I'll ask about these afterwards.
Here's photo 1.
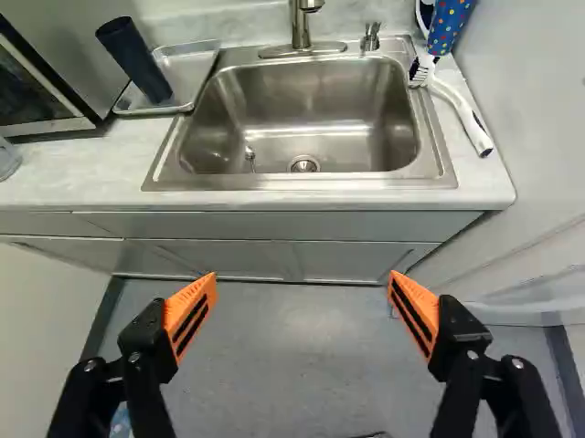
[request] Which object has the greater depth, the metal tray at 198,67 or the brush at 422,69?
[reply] the metal tray
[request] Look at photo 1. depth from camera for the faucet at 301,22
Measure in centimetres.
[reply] 55.5 centimetres
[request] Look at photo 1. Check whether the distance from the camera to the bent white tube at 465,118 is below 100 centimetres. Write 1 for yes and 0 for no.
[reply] 1
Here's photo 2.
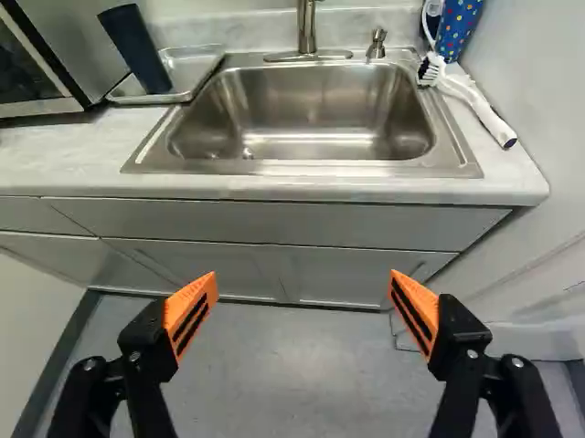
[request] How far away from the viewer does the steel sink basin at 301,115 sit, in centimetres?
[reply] 72.7 centimetres
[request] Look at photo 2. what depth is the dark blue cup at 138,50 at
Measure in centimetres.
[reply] 48.9 centimetres
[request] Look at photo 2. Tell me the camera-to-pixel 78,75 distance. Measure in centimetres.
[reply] 46.1 centimetres
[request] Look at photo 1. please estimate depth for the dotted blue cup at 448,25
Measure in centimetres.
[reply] 50.7 centimetres
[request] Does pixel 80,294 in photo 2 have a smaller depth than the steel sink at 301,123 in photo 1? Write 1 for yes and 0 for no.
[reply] 0
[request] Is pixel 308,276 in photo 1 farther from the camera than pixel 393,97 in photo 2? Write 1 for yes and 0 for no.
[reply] 1
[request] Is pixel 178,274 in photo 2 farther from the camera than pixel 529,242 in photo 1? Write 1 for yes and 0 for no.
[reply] 1
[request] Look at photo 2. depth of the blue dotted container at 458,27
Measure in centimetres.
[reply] 49.9 centimetres
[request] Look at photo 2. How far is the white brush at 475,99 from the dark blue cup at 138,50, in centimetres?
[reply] 73.9 centimetres
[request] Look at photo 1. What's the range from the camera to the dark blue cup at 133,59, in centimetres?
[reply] 49.8 centimetres
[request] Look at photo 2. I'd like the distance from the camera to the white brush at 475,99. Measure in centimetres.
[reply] 42.7 centimetres
